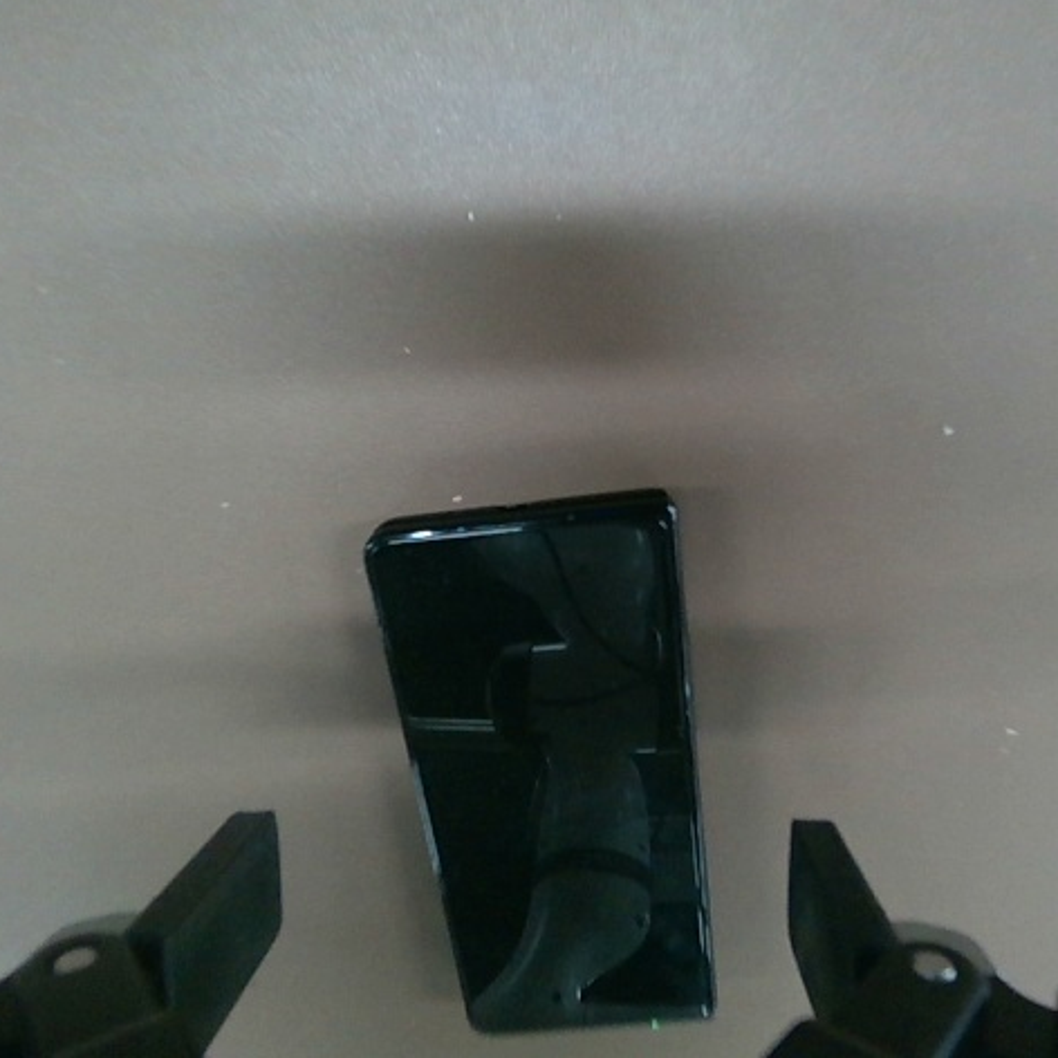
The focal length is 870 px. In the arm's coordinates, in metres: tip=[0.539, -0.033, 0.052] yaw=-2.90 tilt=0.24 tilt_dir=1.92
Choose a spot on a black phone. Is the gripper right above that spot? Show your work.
Black phone: at (532, 619)
Where the gripper would land: (546, 710)
Error right in the picture ≈ -0.002 m
Error up in the picture ≈ 0.024 m
Picture right, in the arm's axes = (cos(yaw), sin(yaw)) = (cos(-2.90), sin(-2.90)) = (-0.971, -0.239)
Picture up, in the arm's axes = (-sin(yaw), cos(yaw)) = (0.239, -0.971)
Move = error right × picture right + error up × picture up = -0.002 × (-0.971, -0.239) + 0.024 × (0.239, -0.971) = (0.008, -0.023) m
Target = tip + move = (0.539, -0.033) + (0.008, -0.023) = (0.547, -0.056) m
Length of the move = √(0.008² + (-0.023)²) = 0.024 m
Lined up (within 0.02 m)? 0.024 ≥ 0.02, so no
